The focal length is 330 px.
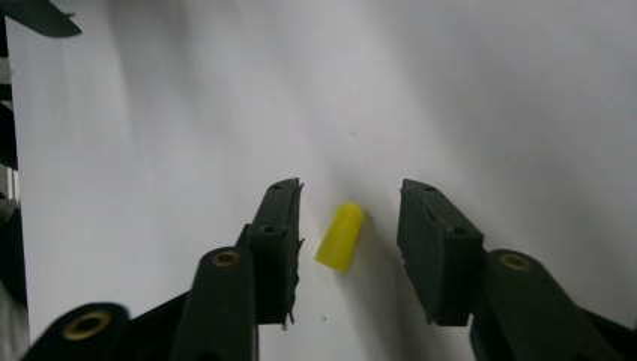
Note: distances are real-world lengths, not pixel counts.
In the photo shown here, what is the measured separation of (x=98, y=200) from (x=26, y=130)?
3.15 inches

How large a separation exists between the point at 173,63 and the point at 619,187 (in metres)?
0.204

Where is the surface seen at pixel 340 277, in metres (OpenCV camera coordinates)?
(0.008, 0.037, 0.123)

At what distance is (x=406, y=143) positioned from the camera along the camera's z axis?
0.131m

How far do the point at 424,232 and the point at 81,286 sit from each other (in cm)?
16.1

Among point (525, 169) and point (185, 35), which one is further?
point (185, 35)

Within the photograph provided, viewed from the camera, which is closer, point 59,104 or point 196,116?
point 196,116

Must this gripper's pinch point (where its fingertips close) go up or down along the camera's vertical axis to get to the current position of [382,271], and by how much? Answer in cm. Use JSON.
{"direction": "down", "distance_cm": 2.7}

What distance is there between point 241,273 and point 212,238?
86mm

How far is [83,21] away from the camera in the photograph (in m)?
0.210

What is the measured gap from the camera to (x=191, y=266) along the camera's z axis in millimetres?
141

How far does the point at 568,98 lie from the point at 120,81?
0.712ft

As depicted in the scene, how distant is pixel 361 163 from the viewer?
134 mm

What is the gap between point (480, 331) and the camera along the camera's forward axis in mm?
65

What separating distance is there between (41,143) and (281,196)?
7.18 inches

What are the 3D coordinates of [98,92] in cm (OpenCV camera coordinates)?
(-12.7, -5.1, 18.8)

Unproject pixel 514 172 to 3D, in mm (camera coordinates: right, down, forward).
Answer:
(71, -3, 118)

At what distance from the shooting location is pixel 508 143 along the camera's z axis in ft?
0.396

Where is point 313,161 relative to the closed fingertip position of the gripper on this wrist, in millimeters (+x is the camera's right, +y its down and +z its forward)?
(-11, -14, 28)

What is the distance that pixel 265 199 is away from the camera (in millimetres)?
87

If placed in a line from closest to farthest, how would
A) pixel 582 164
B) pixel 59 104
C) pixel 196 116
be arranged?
1. pixel 582 164
2. pixel 196 116
3. pixel 59 104

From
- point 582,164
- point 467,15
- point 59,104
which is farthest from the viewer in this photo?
point 59,104

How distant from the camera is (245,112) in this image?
0.513ft

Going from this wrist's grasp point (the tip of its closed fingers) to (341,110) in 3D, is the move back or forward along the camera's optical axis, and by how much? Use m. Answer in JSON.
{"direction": "forward", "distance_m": 0.030}

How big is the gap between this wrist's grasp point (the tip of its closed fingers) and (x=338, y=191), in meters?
0.021

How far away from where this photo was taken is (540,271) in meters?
0.062

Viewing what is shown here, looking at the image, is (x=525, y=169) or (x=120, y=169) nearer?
(x=525, y=169)
